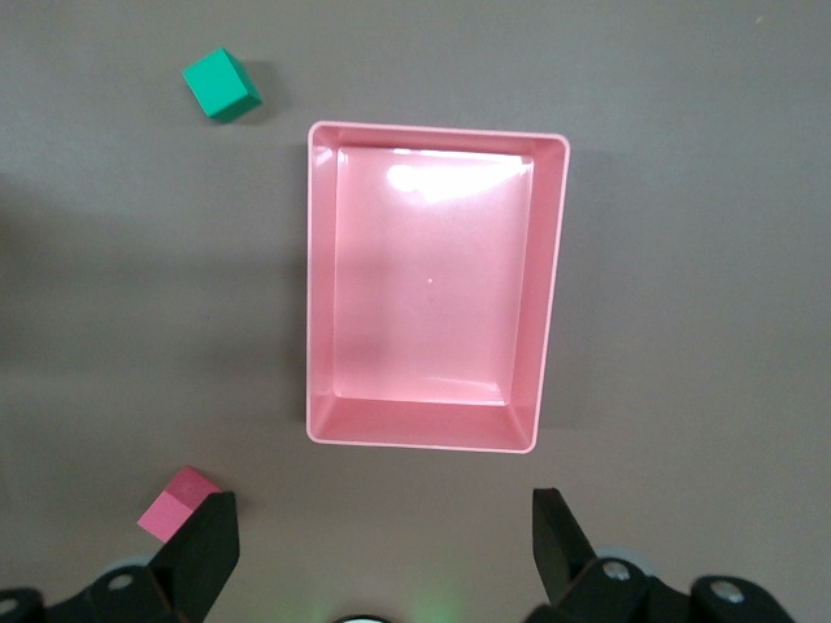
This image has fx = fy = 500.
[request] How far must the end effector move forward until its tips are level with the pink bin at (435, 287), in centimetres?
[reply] 43.0
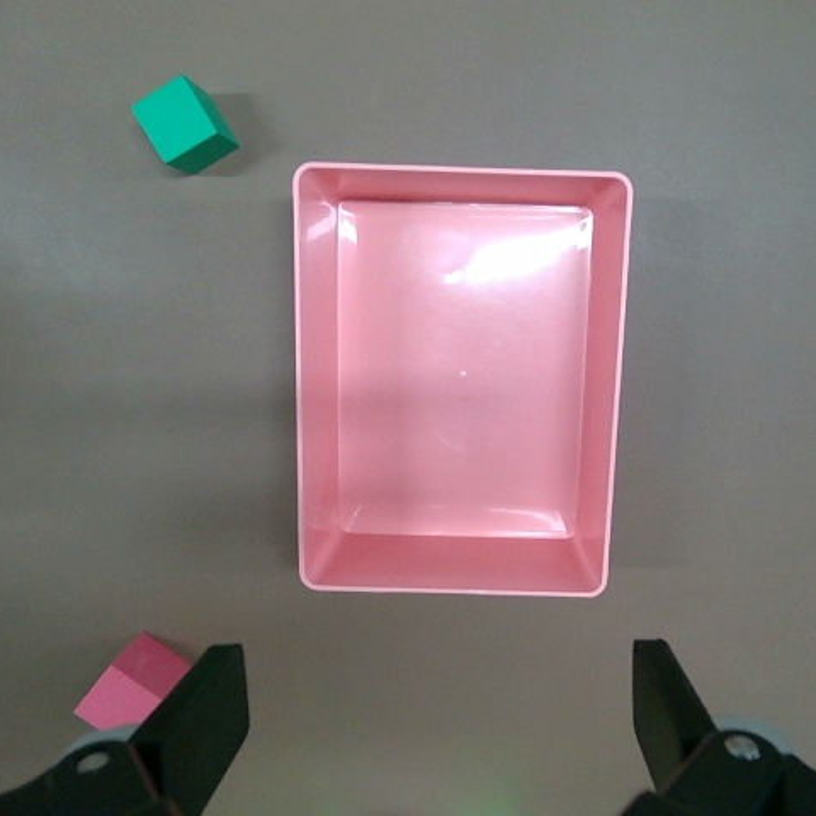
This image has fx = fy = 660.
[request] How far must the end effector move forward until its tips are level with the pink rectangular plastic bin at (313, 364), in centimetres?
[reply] 37.7
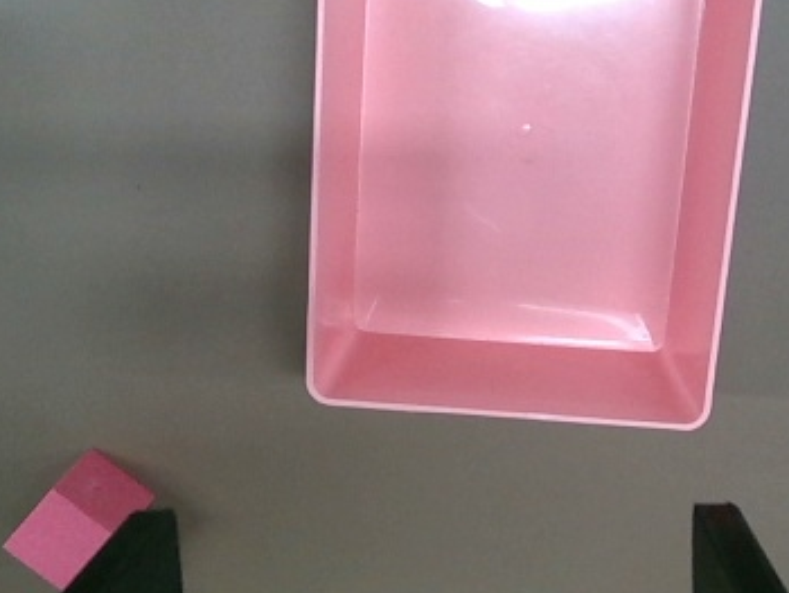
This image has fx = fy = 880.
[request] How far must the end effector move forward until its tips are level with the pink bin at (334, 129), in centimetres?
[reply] 38.4
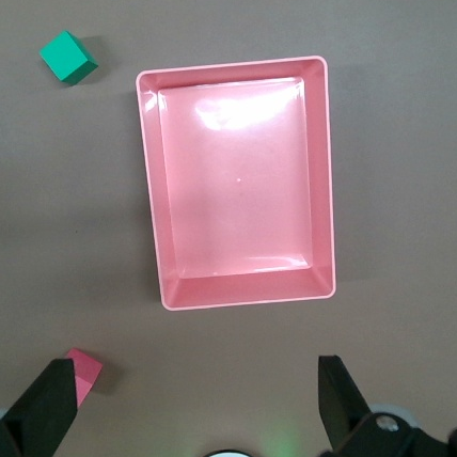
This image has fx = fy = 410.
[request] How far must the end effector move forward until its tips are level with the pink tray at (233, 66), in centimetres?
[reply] 38.7
